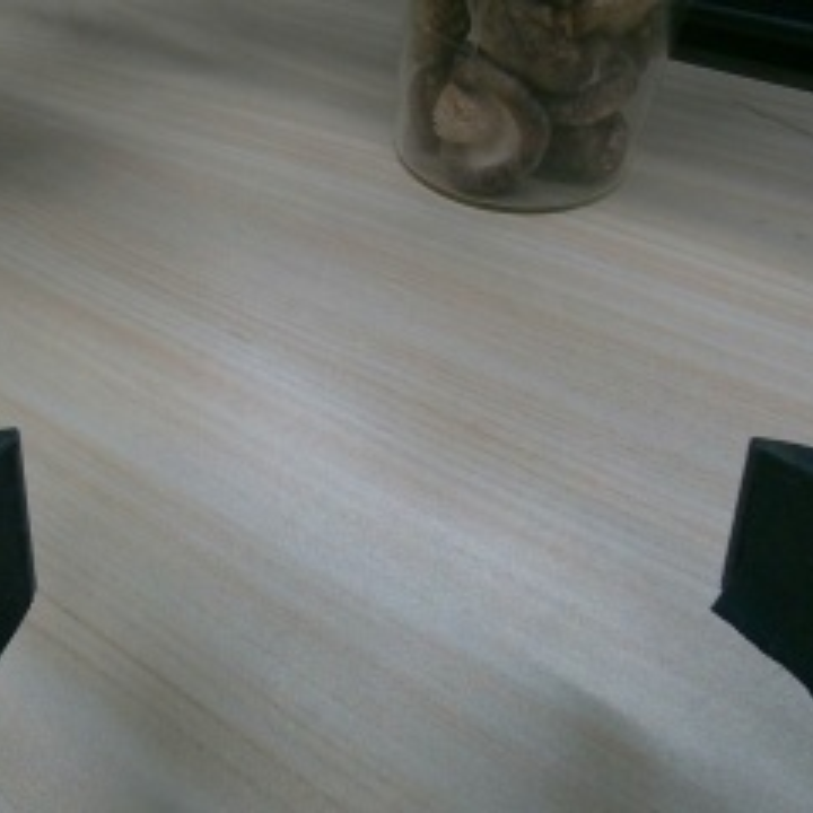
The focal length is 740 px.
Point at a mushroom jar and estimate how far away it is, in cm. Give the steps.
Location: (530, 72)
Edge pixels: (401, 105), (645, 105)
Apparent size = 645 − 401 = 244 px
Physical size ≈ 5.9 cm
Depth = focal length × physical size / apparent size = 740 × 5.9 / 244 = 17.9 cm
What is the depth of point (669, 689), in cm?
11.1
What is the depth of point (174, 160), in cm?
20.7
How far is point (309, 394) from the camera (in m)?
0.151
